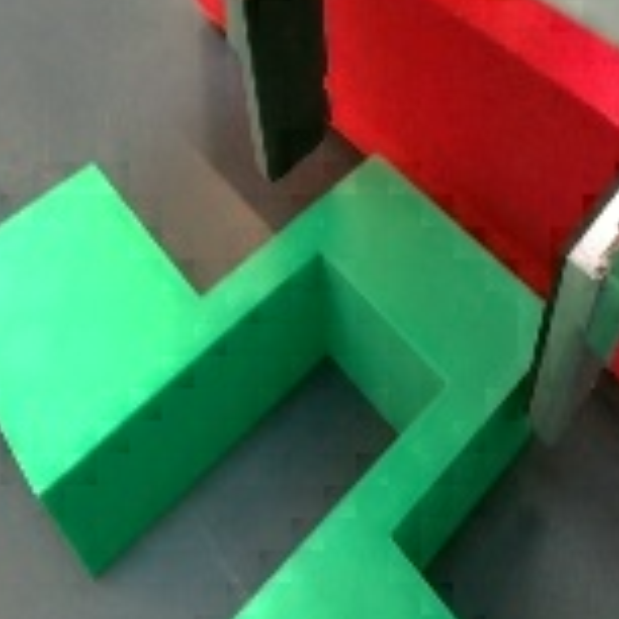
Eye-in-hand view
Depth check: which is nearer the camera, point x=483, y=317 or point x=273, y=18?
It's point x=483, y=317.
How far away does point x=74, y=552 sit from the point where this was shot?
It's 15.1 centimeters away.
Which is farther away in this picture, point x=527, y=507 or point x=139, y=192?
point x=139, y=192
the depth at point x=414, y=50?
17.1 centimeters from the camera.
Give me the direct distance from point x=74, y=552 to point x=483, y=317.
~10.3 centimeters
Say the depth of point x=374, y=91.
Estimated at 19.2 centimeters.
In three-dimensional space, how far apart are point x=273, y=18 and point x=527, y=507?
It's about 10.9 centimeters.
